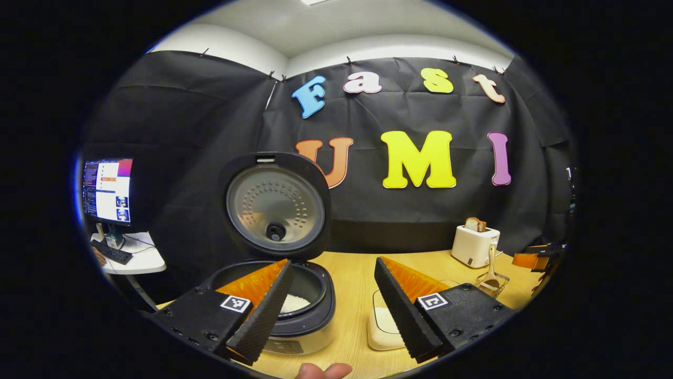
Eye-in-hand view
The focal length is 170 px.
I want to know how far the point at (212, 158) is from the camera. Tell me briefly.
About 0.703 metres from the camera.
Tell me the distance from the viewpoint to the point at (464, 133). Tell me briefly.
About 0.553 metres.
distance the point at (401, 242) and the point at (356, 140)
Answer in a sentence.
The distance is about 0.578 metres.
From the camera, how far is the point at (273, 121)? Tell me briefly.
About 0.957 metres.
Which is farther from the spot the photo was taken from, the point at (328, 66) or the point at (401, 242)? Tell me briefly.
The point at (328, 66), by depth.
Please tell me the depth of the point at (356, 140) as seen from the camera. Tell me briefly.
0.760 metres, roughly.
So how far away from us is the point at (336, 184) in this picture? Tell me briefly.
About 0.779 metres.
